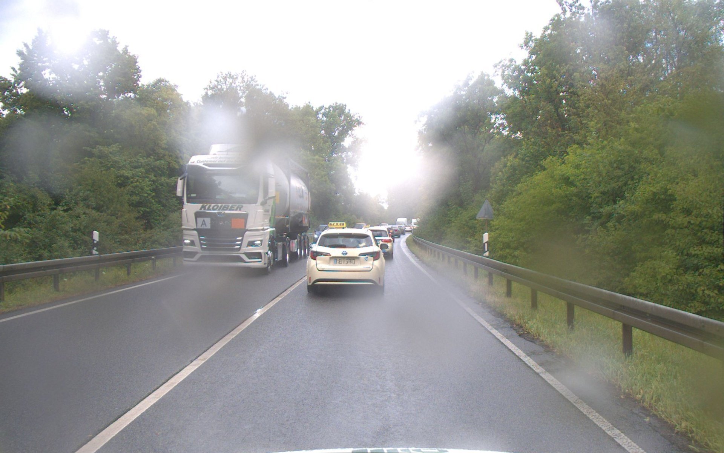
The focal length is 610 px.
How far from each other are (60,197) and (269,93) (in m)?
35.2

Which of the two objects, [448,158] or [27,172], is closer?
[27,172]

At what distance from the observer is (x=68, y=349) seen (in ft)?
24.6

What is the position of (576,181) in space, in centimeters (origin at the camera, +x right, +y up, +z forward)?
(597, 113, 1744)

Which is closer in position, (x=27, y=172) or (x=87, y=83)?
(x=27, y=172)

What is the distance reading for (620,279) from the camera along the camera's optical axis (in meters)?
13.0

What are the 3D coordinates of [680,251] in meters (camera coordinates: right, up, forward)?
(5.73, -0.50, 11.16)

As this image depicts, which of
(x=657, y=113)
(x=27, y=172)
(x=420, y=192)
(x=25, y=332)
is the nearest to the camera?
(x=25, y=332)

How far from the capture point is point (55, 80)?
27.8 metres

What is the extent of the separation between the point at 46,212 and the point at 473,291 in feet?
41.5

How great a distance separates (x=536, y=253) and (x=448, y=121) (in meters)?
25.5

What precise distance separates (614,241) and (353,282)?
5904 millimetres

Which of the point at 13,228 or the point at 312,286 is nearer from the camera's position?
the point at 312,286

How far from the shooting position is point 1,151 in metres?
18.2

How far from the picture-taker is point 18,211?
16640mm

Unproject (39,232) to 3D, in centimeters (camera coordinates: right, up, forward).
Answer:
(-898, -26, 1662)

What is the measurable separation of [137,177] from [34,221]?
29.7 ft

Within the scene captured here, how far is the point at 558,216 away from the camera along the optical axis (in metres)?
17.6

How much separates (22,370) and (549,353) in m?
6.04

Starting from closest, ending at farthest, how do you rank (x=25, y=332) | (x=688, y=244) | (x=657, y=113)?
(x=25, y=332) → (x=688, y=244) → (x=657, y=113)

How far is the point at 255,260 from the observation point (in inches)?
733

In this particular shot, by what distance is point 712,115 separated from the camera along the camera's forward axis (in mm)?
13788

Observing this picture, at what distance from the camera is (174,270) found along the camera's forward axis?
19.9 meters
